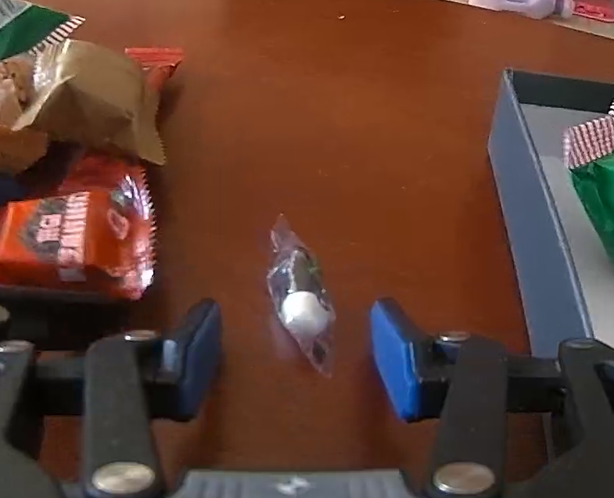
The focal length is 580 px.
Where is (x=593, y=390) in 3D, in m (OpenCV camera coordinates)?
(0.041, 0.022, 0.076)

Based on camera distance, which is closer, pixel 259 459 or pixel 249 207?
pixel 259 459

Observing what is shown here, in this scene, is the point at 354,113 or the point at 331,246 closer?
the point at 331,246

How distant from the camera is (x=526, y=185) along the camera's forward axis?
0.201 meters

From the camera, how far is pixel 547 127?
25.6 centimetres

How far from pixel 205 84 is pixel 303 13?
120 millimetres

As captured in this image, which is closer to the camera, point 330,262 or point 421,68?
point 330,262

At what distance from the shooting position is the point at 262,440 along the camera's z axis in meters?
0.161

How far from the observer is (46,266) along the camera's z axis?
17.0 centimetres

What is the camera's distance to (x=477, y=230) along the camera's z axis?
8.95 inches

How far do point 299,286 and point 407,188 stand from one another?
96 mm

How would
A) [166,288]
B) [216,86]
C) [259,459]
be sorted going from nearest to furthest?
[259,459], [166,288], [216,86]

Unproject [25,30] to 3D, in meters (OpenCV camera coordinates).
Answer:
(-0.146, -0.109, 0.263)

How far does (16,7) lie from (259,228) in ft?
0.577

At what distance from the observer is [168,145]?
0.260 meters

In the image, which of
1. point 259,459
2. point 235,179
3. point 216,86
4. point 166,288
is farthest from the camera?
point 216,86

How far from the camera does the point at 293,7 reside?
39.0 centimetres

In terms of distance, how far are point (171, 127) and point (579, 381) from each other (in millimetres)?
234

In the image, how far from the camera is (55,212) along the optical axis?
184 millimetres

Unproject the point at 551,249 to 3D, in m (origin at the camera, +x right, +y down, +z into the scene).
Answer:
(0.075, 0.002, 0.170)

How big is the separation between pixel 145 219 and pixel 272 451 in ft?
0.311

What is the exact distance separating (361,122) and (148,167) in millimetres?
106

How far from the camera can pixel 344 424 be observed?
0.165m
